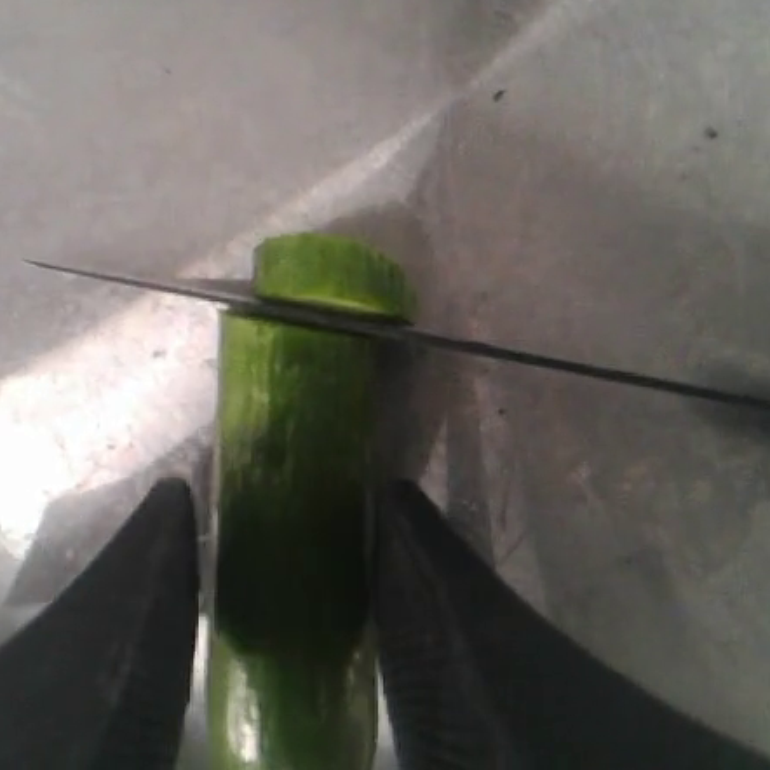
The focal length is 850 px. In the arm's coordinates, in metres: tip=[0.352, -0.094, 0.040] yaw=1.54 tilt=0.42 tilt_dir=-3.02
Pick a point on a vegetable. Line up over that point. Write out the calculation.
Vegetable: at (293, 476)
Spot straight below the gripper: (284, 542)
Gap right in the picture ~ 0.002 m
Gap up in the picture ~ 0.010 m
Picture right, in the arm's axes = (cos(yaw), sin(yaw)) = (cos(1.54), sin(1.54)) = (0.031, 1.000)
Picture up, in the arm's axes = (-sin(yaw), cos(yaw)) = (-1.000, 0.031)
Move = gap right * picture right + gap up * picture up = 0.002 * (0.031, 1.000) + 0.010 * (-1.000, 0.031) = (-0.010, 0.002) m
Goal = tip + move = (0.352, -0.094) + (-0.010, 0.002) = (0.342, -0.092) m
Length of the move = sqrt((-0.010)**2 + 0.002**2) = 0.010 m
Lined up already (within 0.02 m)? 0.010 < 0.02, so yes
